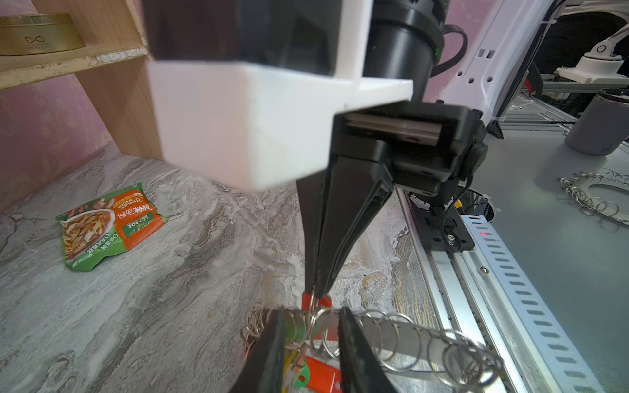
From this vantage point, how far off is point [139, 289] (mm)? 281
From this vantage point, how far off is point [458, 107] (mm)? 87
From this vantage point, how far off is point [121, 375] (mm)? 217
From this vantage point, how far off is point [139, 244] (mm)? 334
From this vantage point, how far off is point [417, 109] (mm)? 96
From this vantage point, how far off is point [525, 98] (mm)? 774
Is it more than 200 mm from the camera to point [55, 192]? yes
